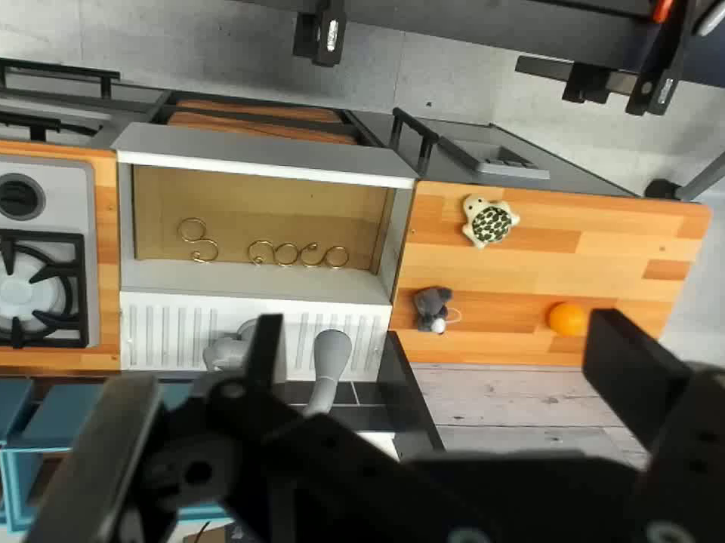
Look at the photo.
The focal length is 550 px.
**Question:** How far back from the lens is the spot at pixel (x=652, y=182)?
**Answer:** 136.1 centimeters

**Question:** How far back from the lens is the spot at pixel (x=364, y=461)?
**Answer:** 8.6 centimeters

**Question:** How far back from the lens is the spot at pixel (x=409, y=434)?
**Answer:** 60.6 centimeters

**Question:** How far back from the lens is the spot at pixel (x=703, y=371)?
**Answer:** 12.3 centimeters

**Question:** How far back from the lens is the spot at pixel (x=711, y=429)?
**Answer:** 9.5 centimeters

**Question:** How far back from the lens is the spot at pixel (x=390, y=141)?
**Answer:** 89.5 centimeters

